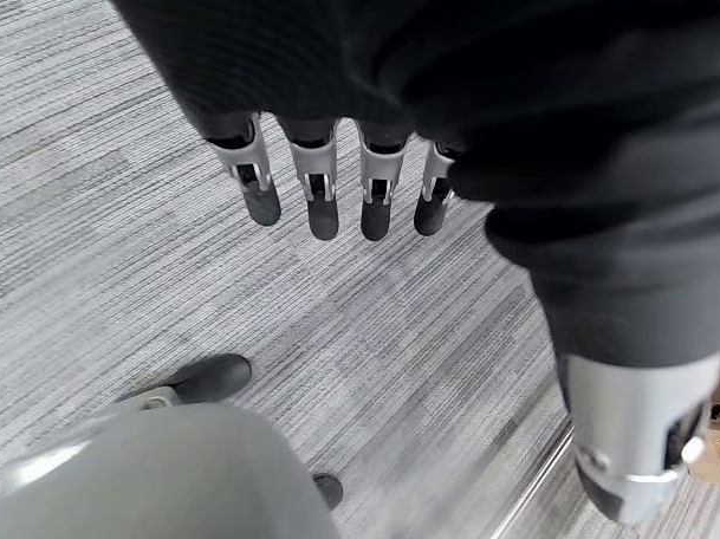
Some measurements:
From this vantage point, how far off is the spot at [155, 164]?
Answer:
Approximately 554 millimeters.
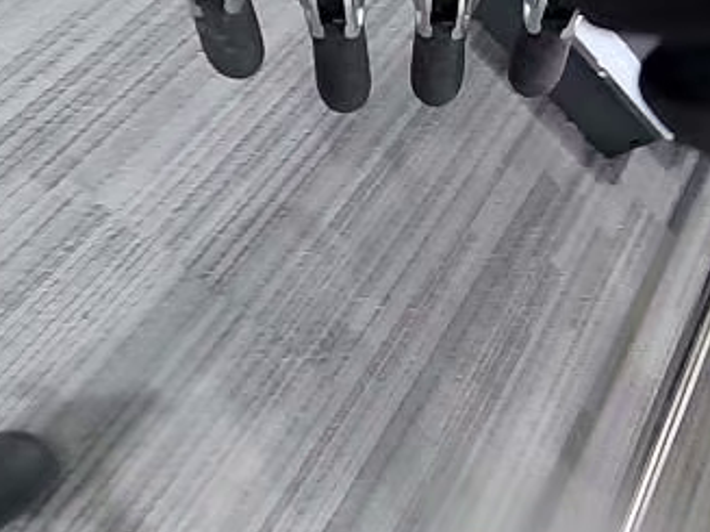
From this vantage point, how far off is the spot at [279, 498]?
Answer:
Approximately 592 millimeters.
